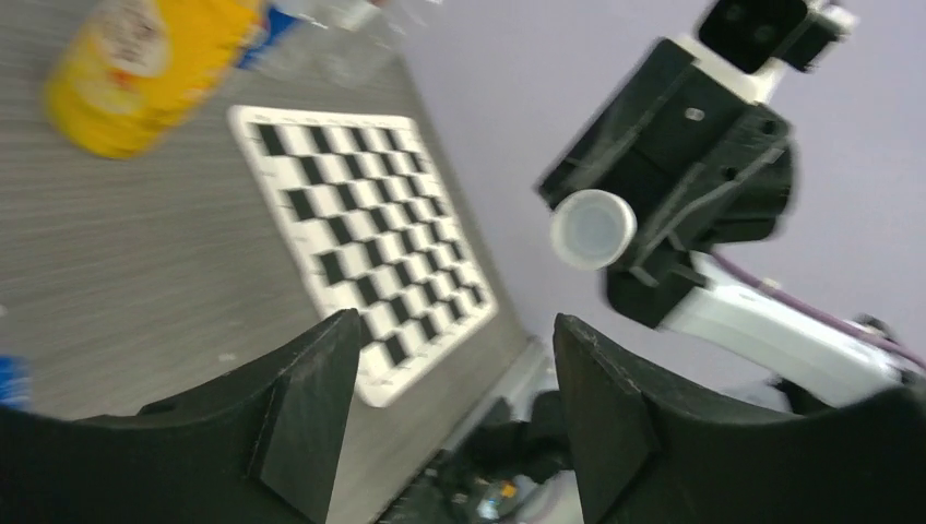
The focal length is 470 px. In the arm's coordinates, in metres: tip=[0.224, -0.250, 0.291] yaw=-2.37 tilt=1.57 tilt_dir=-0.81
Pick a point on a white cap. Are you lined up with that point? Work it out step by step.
White cap: pixel (593, 228)
Spot straight below the gripper: (89, 474)
Error right in the image ≈ 0.032 m
Error up in the image ≈ 0.041 m
Image right, in the arm's axes = (cos(yaw), sin(yaw)) = (cos(-2.37), sin(-2.37)) = (-0.717, -0.697)
Image up, in the arm's axes = (-sin(yaw), cos(yaw)) = (0.697, -0.717)
Move = error right × image right + error up × image up = 0.032 × (-0.717, -0.697) + 0.041 × (0.697, -0.717) = (0.006, -0.052) m
New position = tip + move = (0.224, -0.250) + (0.006, -0.052) = (0.230, -0.302) m
Length of the move = √(0.006² + (-0.052)²) = 0.052 m
Lined up (within 0.02 m)? 0.052 ≥ 0.02, so no
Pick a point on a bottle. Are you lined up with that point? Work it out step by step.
Bottle: pixel (152, 51)
Spot straight below the gripper: (89, 474)
Error right in the image ≈ -0.105 m, after correcting for the viewing angle (in raw pixels, the point is right of the landing spot)
Error up in the image ≈ 0.198 m
Image right, in the arm's axes = (cos(yaw), sin(yaw)) = (cos(-2.37), sin(-2.37)) = (-0.717, -0.697)
Image up, in the arm's axes = (-sin(yaw), cos(yaw)) = (0.697, -0.717)
Move = error right × image right + error up × image up = -0.105 × (-0.717, -0.697) + 0.198 × (0.697, -0.717) = (0.213, -0.069) m
New position = tip + move = (0.224, -0.250) + (0.213, -0.069) = (0.437, -0.319) m
Length of the move = √(0.213² + (-0.069)²) = 0.224 m
Lined up (within 0.02 m)? 0.224 ≥ 0.02, so no
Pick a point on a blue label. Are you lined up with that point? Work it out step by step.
Blue label: pixel (277, 22)
Spot straight below the gripper: (89, 474)
Error right in the image ≈ -0.056 m, after correcting for the viewing angle (in raw pixels, the point is right of the landing spot)
Error up in the image ≈ 0.302 m
Image right, in the arm's axes = (cos(yaw), sin(yaw)) = (cos(-2.37), sin(-2.37)) = (-0.717, -0.697)
Image up, in the arm's axes = (-sin(yaw), cos(yaw)) = (0.697, -0.717)
Move = error right × image right + error up × image up = -0.056 × (-0.717, -0.697) + 0.302 × (0.697, -0.717) = (0.251, -0.178) m
New position = tip + move = (0.224, -0.250) + (0.251, -0.178) = (0.475, -0.428) m
Length of the move = √(0.251² + (-0.178)²) = 0.308 m
Lined up (within 0.02 m)? 0.308 ≥ 0.02, so no
